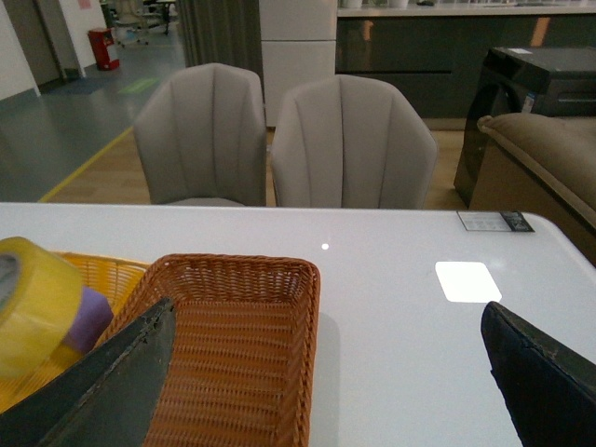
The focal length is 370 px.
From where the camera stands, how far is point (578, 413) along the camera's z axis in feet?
0.23

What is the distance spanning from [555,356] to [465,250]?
0.67m

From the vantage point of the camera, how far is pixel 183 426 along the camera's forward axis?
39.3 centimetres

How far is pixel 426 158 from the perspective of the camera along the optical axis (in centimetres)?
101.7

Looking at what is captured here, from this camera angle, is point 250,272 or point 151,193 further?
point 151,193

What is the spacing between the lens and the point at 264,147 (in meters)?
1.16

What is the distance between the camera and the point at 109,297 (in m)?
0.56

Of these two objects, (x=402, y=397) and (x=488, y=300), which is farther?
(x=488, y=300)

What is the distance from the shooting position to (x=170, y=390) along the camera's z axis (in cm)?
42.8

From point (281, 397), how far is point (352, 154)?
77.1cm

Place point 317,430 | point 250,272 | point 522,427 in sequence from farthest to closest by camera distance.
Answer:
point 250,272
point 317,430
point 522,427

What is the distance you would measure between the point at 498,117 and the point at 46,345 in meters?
1.64

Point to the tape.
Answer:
[33,306]

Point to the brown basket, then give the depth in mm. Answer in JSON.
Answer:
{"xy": [233, 326], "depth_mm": 507}

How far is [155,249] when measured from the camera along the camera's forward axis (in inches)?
27.03

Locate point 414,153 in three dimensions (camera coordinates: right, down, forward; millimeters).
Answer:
(322, -207, 1023)

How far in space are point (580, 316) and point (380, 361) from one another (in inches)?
13.17

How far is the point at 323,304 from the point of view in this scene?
0.56 metres

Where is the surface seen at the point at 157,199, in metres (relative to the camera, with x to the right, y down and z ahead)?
(-0.501, -0.101, 1.322)
